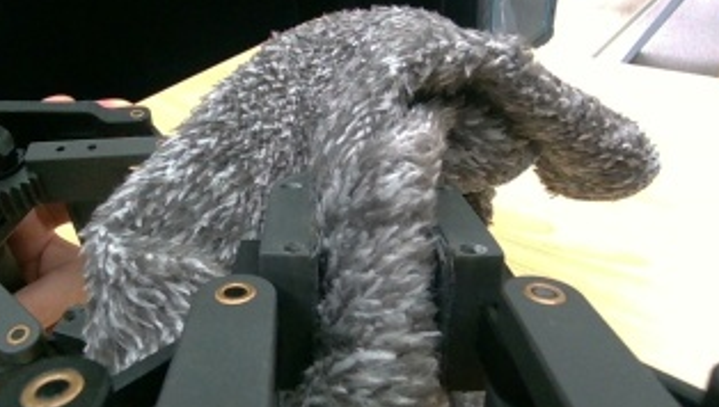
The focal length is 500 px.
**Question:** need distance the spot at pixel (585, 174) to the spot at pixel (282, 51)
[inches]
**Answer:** The actual distance between the spot at pixel (585, 174) and the spot at pixel (282, 51) is close to 3.4 in.

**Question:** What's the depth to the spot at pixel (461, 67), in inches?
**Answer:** The spot at pixel (461, 67) appears at a camera distance of 3.8 in.

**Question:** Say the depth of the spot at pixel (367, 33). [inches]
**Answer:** Along the camera's viewing axis, the spot at pixel (367, 33) is 4.4 in out.

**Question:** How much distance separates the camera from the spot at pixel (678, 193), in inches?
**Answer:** From where the picture was taken, the spot at pixel (678, 193) is about 12.6 in away.

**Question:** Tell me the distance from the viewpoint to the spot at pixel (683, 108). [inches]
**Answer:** The camera is separated from the spot at pixel (683, 108) by 15.6 in.

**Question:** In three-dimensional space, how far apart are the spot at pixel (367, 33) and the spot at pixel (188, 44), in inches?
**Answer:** Measured point to point, the spot at pixel (367, 33) and the spot at pixel (188, 44) are 47.2 in apart.

